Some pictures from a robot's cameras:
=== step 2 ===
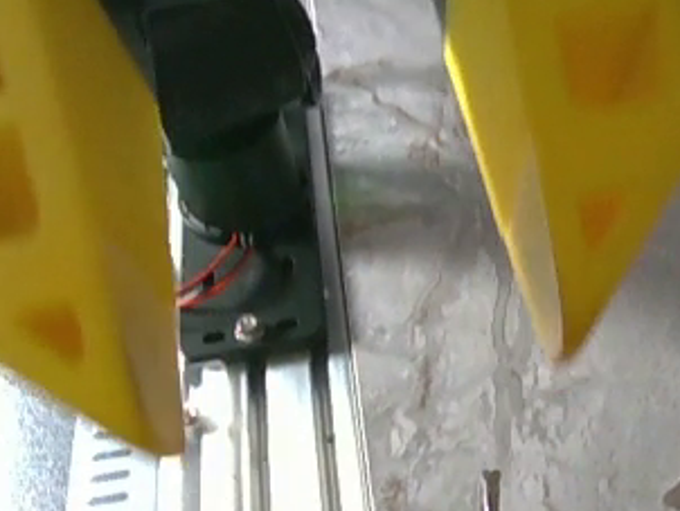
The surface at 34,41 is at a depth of 8.5 centimeters.
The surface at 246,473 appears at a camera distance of 39.6 centimeters.
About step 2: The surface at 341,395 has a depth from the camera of 41.3 centimeters.
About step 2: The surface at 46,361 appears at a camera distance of 8.5 centimeters.
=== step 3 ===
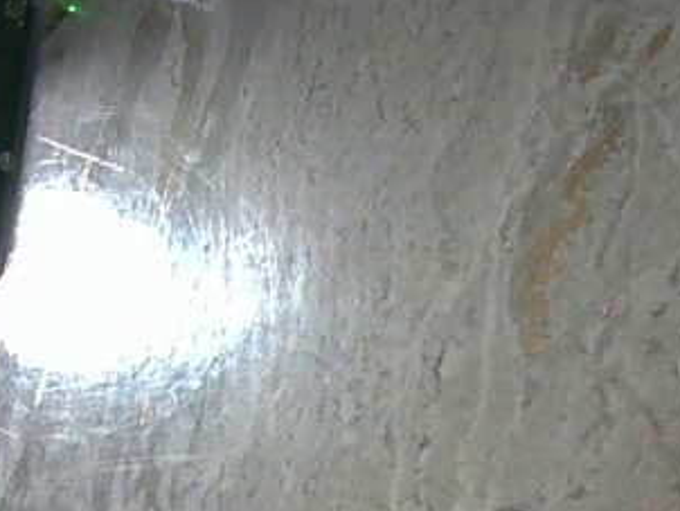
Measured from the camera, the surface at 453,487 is 11.9 centimeters away.
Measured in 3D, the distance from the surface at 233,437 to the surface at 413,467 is 4.3 centimeters.
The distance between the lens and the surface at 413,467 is 12.5 centimeters.
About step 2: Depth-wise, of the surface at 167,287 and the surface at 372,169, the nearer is the surface at 167,287.
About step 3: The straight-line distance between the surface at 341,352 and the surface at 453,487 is 3.3 centimeters.
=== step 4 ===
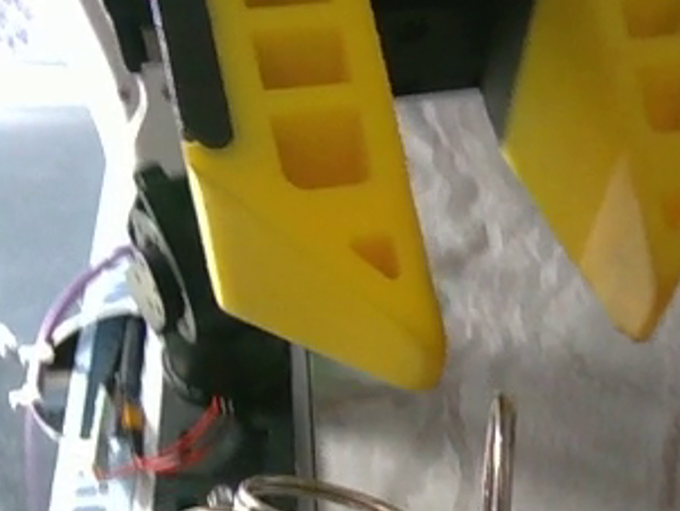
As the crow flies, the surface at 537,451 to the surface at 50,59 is 48.9 centimeters.
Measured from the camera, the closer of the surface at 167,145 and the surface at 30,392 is the surface at 167,145.
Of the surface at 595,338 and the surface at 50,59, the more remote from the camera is the surface at 50,59.
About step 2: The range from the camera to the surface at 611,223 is 8.4 centimeters.
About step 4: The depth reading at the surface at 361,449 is 48.2 centimeters.
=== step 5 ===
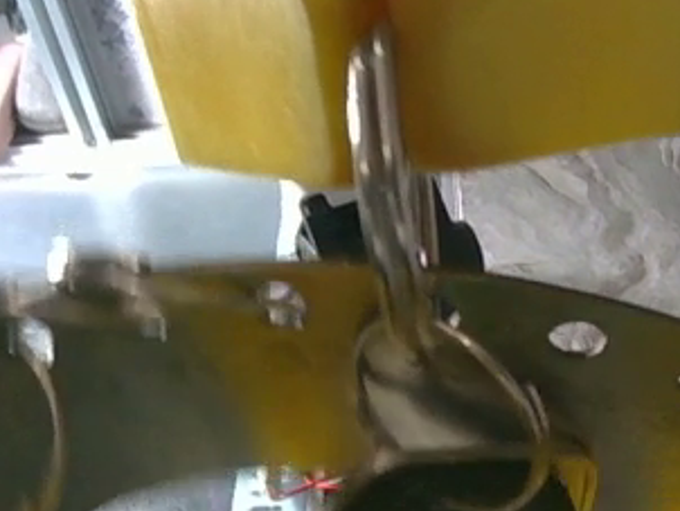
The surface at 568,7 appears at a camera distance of 6.0 centimeters.
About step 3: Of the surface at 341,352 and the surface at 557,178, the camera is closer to the surface at 557,178.
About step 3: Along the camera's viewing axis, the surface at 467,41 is 14.1 centimeters out.
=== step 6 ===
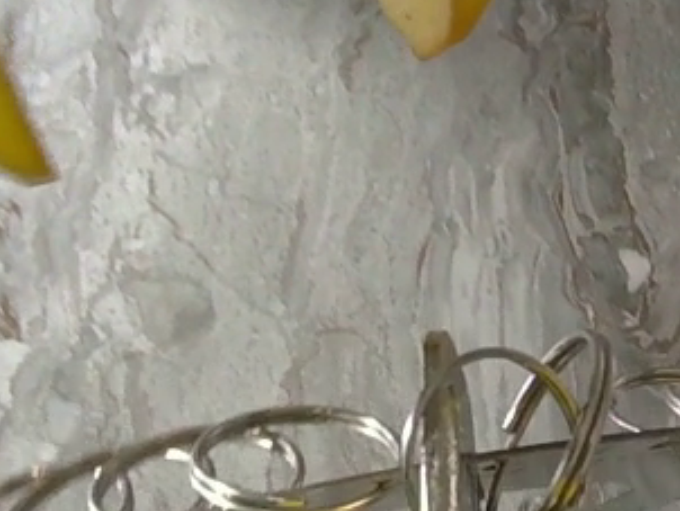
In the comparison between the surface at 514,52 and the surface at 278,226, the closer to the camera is the surface at 278,226.
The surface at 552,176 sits 42.1 centimeters from the camera.
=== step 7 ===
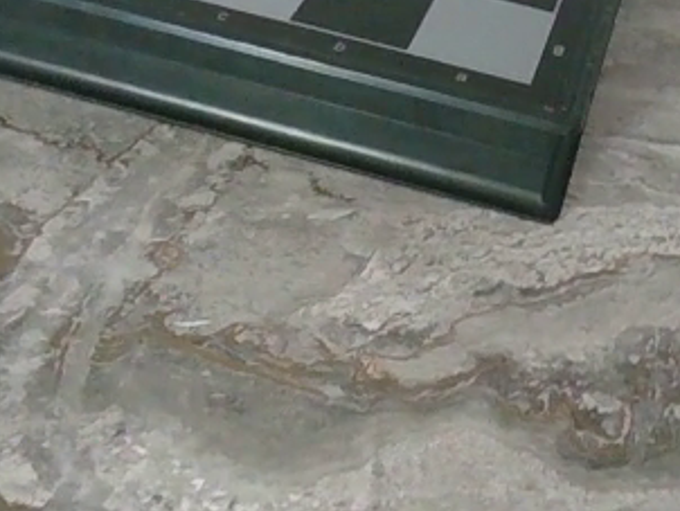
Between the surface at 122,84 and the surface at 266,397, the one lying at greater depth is the surface at 122,84.
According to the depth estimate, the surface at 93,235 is 28.5 centimeters from the camera.
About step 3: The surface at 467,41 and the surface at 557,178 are 3.3 centimeters apart.
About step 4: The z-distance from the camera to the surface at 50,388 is 51.1 centimeters.
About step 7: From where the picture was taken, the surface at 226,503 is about 22.7 centimeters away.
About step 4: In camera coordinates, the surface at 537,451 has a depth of 48.0 centimeters.
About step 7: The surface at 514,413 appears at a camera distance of 24.1 centimeters.
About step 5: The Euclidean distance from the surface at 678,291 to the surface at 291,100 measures 54.4 centimeters.
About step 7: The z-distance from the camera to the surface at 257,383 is 24.9 centimeters.
